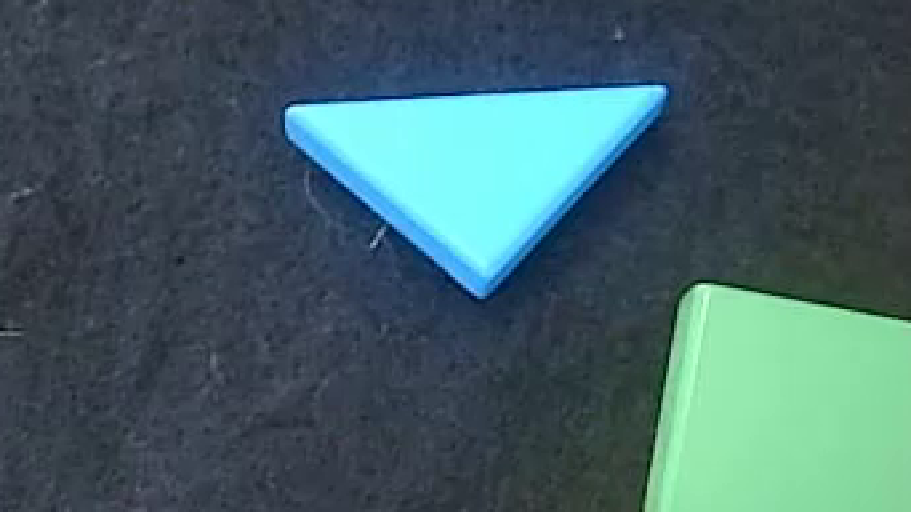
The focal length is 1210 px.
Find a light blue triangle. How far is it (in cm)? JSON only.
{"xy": [480, 169], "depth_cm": 15.1}
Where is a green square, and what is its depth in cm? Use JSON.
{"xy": [813, 452], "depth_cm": 13.9}
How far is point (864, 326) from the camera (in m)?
0.141
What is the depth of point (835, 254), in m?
0.153
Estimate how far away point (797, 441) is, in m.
0.140
